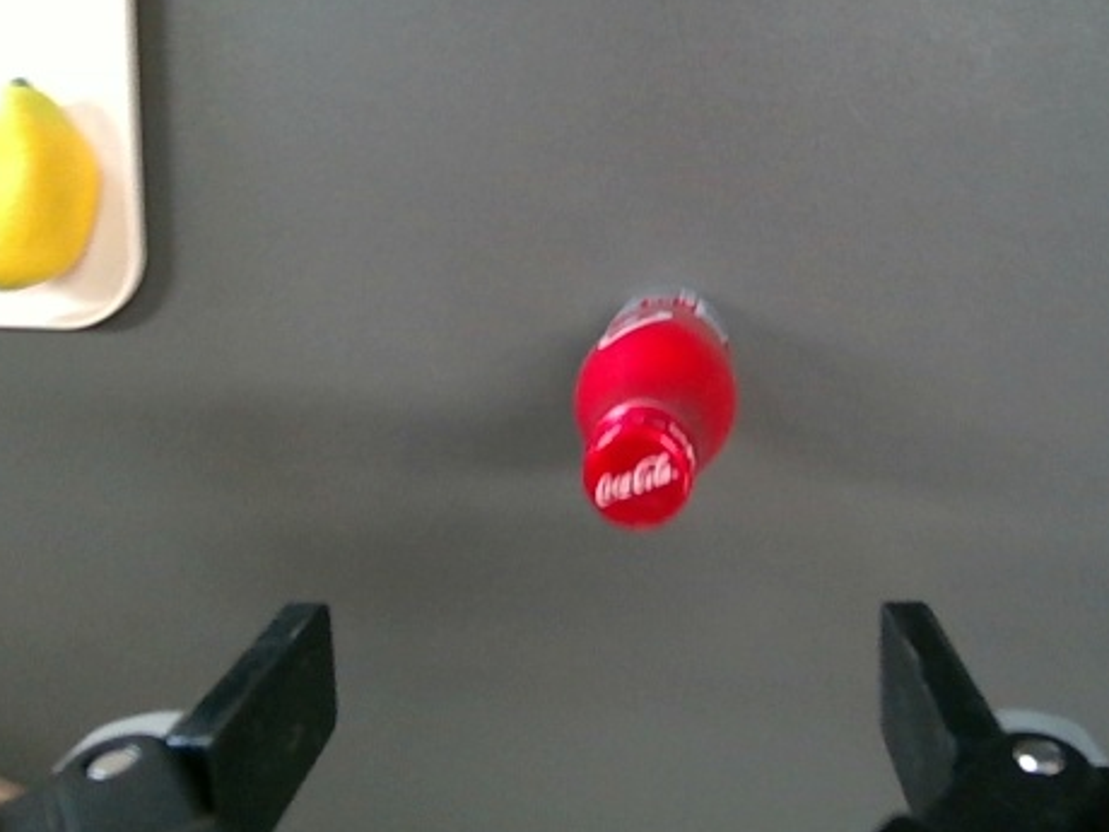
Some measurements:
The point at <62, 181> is 2.6cm above the tabletop.
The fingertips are 24.7cm off the tabletop.
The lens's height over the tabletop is 39.4cm.
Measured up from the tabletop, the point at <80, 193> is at 1.5cm.
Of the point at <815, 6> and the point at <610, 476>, the point at <610, 476> is higher.
